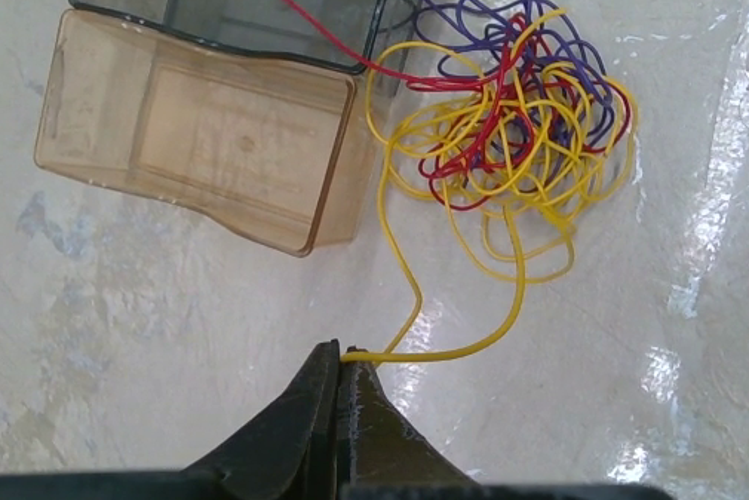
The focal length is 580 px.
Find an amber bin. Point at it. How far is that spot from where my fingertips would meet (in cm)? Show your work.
Where the fingertips would meet: at (342, 360), depth ≈ 14.8 cm
Amber bin: at (257, 144), depth ≈ 32.5 cm
Forward = object depth − fingertip depth = 32.5 − 14.8 = 17.7 cm
Right of the fingertips ≈ -5.8 cm
Down from the fingertips ≈ -9.2 cm
Distance = √(forward² + right² + down²) = √(17.7² + (-5.8)² + (-9.2)²) = 20.8 cm
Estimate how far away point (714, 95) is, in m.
0.259
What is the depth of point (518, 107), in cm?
23.8
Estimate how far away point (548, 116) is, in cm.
24.4
